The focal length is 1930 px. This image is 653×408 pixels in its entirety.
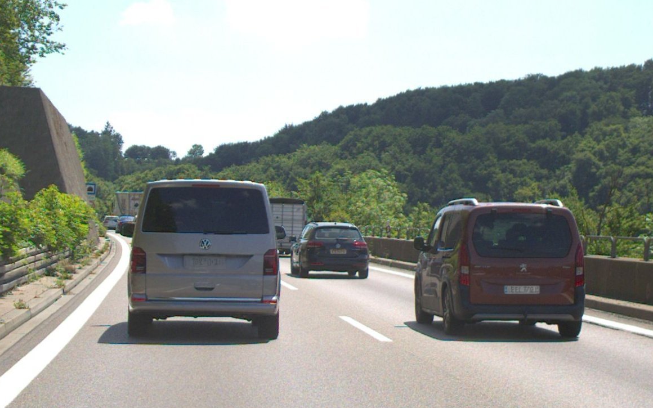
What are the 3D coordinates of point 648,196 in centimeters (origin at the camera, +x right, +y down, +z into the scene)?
(952, -21, 5745)

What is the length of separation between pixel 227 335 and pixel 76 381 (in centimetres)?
680

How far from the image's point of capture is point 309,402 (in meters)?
15.8

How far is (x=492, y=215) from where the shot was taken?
80.9 feet

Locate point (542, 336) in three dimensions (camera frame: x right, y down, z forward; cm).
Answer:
(287, 174, 2567)

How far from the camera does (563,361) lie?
21150mm

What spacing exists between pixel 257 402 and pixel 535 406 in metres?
2.27

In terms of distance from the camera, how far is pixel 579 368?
789 inches

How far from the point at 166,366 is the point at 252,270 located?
11.8 feet

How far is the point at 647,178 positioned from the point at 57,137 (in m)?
21.1

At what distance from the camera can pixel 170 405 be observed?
15.3m

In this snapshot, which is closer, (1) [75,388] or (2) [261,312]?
(1) [75,388]

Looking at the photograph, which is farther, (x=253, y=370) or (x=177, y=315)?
(x=177, y=315)

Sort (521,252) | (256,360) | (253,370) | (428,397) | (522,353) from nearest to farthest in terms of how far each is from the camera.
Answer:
1. (428,397)
2. (253,370)
3. (256,360)
4. (522,353)
5. (521,252)

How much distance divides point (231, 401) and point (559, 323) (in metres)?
9.65

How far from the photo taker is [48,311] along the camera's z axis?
27.8 m

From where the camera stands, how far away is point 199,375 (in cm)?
1795

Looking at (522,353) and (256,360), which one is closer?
(256,360)

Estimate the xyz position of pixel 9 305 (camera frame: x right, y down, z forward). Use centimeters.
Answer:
(-457, 146, 2768)

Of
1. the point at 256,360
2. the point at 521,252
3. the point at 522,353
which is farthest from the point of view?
the point at 521,252

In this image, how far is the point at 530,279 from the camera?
80.7 ft

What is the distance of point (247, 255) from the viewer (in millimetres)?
22561

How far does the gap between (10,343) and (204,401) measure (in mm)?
6875
